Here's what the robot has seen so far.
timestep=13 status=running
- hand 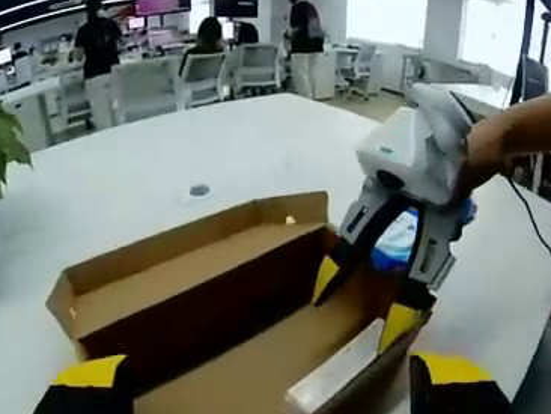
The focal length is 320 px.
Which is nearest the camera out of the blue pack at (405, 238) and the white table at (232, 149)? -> The blue pack.
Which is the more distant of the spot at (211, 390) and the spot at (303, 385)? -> The spot at (211, 390).
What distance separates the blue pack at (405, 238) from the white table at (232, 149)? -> 48.0 cm.
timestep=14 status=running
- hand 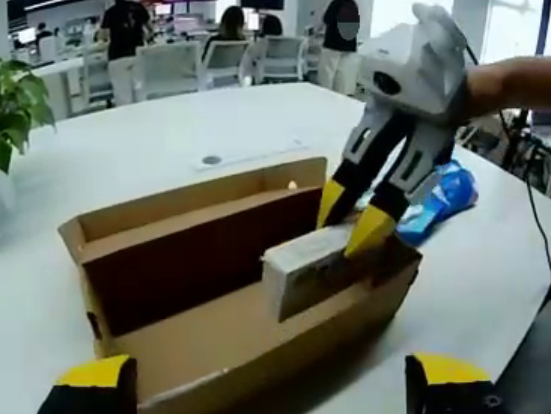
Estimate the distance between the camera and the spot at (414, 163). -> 22.3 cm.
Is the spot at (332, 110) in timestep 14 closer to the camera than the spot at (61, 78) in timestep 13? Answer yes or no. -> Yes.
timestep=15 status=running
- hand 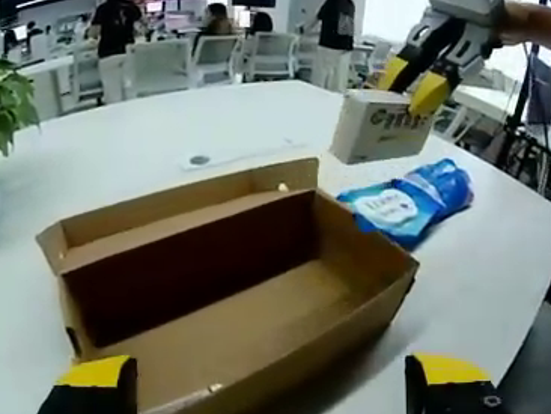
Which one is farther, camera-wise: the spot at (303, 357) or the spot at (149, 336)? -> The spot at (149, 336).
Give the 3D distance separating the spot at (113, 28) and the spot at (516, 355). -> 298.4 cm.
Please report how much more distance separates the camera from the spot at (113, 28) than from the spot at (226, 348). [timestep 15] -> 183.1 cm.
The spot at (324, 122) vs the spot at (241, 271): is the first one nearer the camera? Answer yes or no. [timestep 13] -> No.
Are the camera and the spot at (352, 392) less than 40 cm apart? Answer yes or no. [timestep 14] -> Yes.
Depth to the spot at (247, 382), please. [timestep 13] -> 27.6 cm.
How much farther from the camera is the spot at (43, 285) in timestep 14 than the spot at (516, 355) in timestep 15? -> 5.7 cm.
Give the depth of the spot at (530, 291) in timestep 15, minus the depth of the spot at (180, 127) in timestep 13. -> -57.2 cm.
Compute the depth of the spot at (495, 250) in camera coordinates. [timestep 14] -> 42.9 cm.
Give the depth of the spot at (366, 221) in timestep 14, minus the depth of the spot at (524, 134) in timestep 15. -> -48.7 cm.
